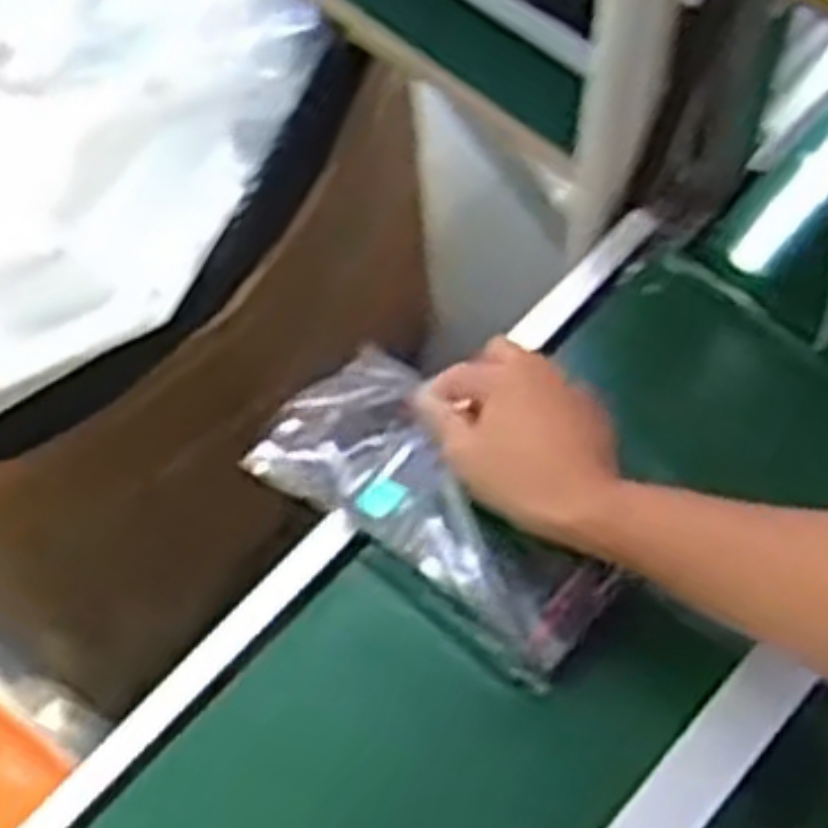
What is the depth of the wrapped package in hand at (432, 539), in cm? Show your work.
Edge pixels: (294, 396), (592, 629)
Actual span ~ 18.7 cm
Span in pixels = sqrt((592 - 294)**2 + (629 - 396)**2) = 378 px
Focal length ~ 1480 px
Depth = focal length * actual span / span in pixels = 1480 * 18.7 / 378 = 73.2 cm
